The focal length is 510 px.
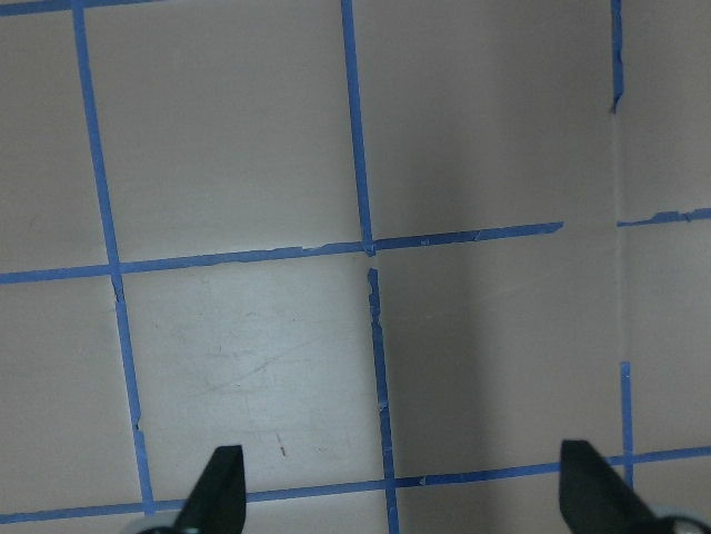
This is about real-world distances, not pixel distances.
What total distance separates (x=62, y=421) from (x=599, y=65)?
0.610 metres

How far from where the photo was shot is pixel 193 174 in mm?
474

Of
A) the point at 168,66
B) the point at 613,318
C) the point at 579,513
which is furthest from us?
the point at 613,318

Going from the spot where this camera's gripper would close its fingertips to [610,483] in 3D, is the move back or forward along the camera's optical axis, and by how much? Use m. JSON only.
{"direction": "back", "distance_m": 0.041}

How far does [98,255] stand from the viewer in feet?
1.576

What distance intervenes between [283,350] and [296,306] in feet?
0.148

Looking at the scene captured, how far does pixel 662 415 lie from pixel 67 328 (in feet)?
1.930

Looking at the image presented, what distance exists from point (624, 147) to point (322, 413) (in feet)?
1.255

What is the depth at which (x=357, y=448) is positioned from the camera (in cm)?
50.8

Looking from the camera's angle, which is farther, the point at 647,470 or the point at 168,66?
the point at 647,470

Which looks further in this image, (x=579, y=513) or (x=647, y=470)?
(x=647, y=470)

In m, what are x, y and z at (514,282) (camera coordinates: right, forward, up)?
(0.148, 0.492, -0.015)

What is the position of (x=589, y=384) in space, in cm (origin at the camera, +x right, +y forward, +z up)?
(22.6, 50.6, -11.6)

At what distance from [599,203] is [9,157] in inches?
21.60

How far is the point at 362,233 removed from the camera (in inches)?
19.04

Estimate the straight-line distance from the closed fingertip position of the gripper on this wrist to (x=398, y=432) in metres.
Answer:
0.363

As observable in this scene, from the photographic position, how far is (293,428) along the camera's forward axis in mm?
504

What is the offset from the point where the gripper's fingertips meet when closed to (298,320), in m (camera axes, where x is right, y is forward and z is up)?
(-0.071, 0.331, 0.006)

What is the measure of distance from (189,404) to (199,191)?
205 mm

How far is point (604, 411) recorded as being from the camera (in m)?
0.510

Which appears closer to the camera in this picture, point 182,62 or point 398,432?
point 182,62

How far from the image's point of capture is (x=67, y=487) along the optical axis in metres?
0.506

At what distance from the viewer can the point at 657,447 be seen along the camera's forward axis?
1.693 feet

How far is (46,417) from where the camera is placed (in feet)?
1.631

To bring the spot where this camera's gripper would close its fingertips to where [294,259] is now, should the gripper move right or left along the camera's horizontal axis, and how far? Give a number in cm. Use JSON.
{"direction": "left", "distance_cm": 7.4}

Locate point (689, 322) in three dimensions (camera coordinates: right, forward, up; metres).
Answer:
(0.322, 0.501, -0.055)

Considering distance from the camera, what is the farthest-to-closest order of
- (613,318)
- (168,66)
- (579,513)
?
(613,318), (168,66), (579,513)
